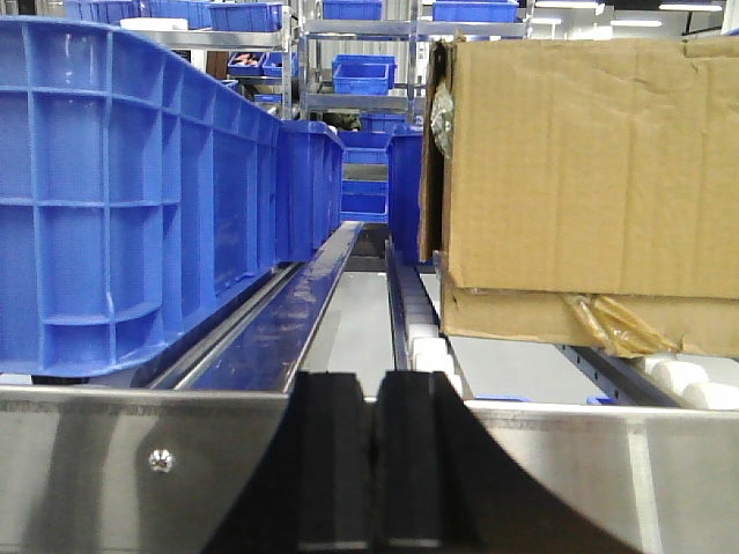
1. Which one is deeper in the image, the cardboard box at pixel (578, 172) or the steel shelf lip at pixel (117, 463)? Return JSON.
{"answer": "cardboard box"}
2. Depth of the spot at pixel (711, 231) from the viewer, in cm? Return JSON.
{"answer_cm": 35}
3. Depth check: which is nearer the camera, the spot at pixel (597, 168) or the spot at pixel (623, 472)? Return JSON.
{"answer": "spot at pixel (623, 472)"}
